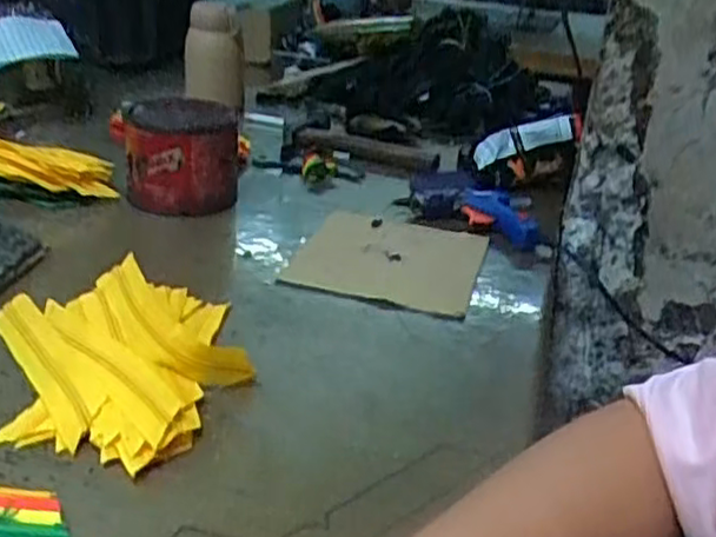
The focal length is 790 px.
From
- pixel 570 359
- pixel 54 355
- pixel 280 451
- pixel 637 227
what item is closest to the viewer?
pixel 280 451

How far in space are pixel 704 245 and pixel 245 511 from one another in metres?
0.48

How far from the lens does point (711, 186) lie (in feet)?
2.20

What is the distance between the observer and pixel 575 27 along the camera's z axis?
1.24 metres

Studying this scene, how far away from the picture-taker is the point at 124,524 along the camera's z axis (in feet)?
1.32

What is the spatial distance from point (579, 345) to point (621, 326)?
0.186 feet

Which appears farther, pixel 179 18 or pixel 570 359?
pixel 179 18

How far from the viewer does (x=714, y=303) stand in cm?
70.7

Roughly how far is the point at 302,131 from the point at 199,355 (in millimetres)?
562

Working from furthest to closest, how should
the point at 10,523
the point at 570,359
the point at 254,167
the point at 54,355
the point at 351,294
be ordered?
the point at 254,167 > the point at 570,359 > the point at 351,294 > the point at 54,355 > the point at 10,523

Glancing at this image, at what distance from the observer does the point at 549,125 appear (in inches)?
34.43

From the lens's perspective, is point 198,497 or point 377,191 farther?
point 377,191

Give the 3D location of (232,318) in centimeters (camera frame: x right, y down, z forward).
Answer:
(-9.4, 3.8, 59.8)

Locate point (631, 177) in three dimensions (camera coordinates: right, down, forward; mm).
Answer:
(240, -80, 691)

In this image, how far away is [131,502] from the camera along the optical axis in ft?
1.37

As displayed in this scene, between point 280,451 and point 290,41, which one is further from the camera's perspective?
point 290,41

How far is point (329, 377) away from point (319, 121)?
0.58 m

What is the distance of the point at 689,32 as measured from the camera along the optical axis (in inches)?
24.64

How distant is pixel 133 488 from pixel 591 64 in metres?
1.11

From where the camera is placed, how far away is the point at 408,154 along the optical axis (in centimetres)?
99.0

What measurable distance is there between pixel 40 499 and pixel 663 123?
0.55 metres

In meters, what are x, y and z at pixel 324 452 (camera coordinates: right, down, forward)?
(-0.020, 0.108, 0.465)

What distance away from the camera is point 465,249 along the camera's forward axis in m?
0.73
